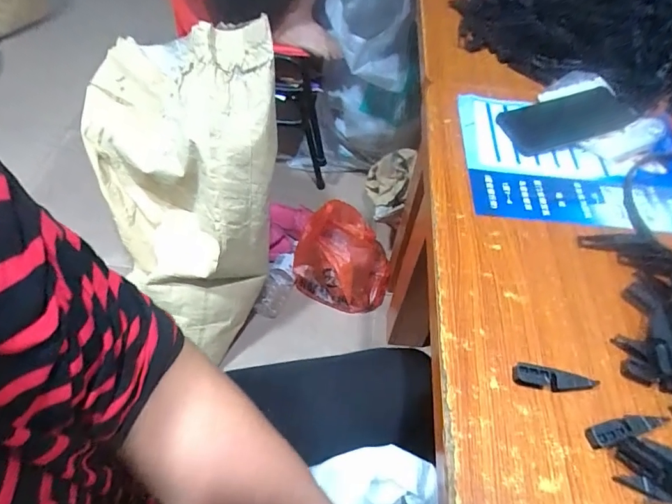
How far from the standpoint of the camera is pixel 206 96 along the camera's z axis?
0.67 m

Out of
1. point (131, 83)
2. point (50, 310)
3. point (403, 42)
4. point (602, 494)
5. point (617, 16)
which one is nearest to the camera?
point (50, 310)

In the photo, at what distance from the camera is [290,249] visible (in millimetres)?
1117

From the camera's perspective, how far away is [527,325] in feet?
1.25

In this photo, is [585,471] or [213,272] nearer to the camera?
[585,471]

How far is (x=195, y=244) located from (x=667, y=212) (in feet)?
2.32

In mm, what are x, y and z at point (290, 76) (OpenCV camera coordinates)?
(-105, -407, 1015)

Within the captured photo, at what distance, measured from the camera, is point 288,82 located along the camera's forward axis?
1028 millimetres

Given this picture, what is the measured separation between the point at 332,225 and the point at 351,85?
329 mm

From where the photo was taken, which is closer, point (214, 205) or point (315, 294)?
point (214, 205)

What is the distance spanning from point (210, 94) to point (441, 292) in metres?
0.49

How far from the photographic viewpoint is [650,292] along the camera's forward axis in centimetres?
40.9

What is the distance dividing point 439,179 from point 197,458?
36.6cm

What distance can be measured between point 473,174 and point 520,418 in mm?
276

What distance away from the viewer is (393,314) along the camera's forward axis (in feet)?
3.25

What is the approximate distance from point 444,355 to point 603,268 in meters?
0.20

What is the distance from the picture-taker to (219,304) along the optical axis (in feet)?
2.76

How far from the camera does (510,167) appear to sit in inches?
20.10

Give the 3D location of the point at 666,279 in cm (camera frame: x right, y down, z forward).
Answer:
(32.2, 2.7, 41.4)

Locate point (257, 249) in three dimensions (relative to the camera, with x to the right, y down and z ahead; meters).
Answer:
(-0.144, -0.004, 0.795)

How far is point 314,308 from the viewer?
41.71 inches

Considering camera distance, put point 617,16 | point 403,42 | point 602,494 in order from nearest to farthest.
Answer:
point 602,494 < point 617,16 < point 403,42
